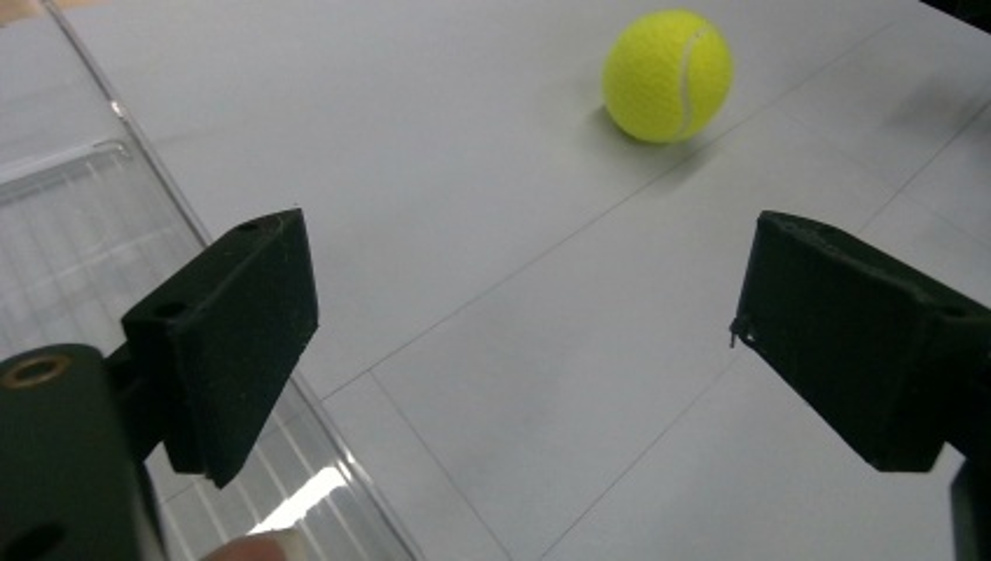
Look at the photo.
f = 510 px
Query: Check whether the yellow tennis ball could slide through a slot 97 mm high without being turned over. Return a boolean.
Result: true
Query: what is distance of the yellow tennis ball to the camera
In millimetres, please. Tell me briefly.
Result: About 244 mm.
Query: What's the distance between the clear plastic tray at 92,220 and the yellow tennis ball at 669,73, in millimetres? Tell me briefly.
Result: Best guess: 268 mm.
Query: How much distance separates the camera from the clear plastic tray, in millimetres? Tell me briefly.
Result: Maybe 212 mm.
